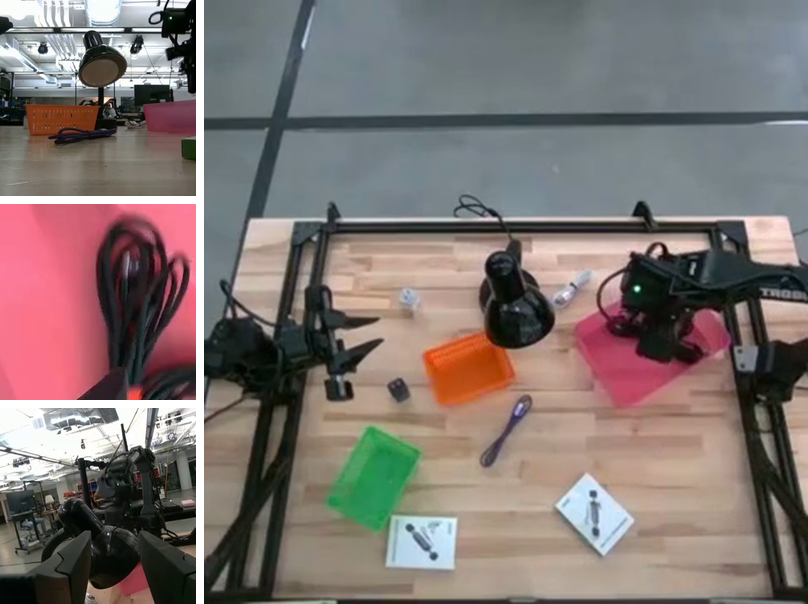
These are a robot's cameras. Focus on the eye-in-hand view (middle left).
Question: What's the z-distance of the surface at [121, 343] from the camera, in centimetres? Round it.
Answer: 19

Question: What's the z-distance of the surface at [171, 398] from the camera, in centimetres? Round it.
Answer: 20

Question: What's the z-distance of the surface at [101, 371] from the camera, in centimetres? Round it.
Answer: 21

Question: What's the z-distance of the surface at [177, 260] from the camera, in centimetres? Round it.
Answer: 20

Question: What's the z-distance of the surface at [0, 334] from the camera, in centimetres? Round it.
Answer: 20

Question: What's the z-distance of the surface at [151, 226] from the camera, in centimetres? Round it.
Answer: 20

